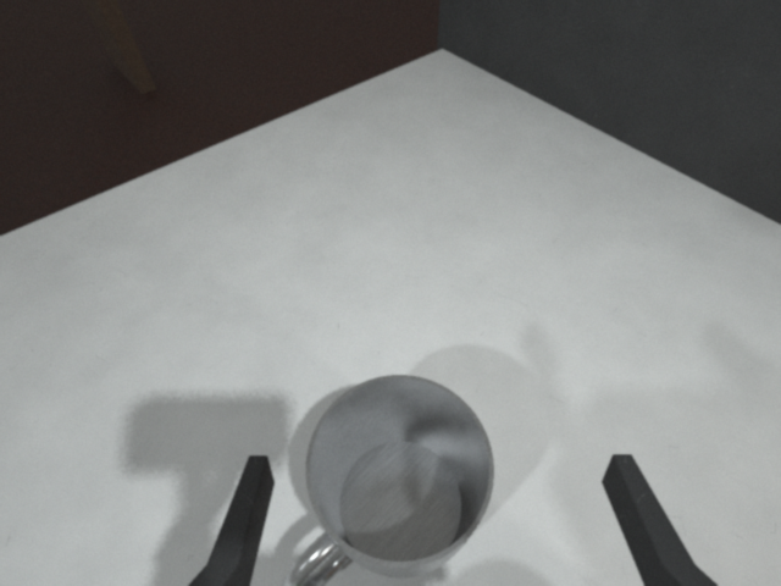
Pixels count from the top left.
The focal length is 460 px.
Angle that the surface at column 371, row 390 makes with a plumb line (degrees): 1
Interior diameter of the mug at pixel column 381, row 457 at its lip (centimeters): 9.3
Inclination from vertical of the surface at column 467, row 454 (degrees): 3
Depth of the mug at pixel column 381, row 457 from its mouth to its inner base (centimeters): 8.9
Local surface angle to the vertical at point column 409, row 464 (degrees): 90
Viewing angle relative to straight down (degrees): 37
